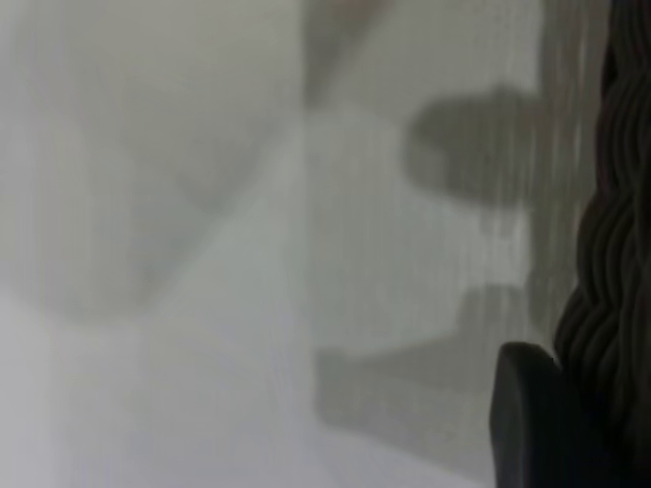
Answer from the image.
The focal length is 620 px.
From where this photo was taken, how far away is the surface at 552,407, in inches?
approx. 4.0 in

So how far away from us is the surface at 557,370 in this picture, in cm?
approx. 11.5 cm

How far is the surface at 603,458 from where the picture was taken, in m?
approx. 0.089 m

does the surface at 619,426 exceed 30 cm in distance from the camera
nope

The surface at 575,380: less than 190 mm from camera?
yep

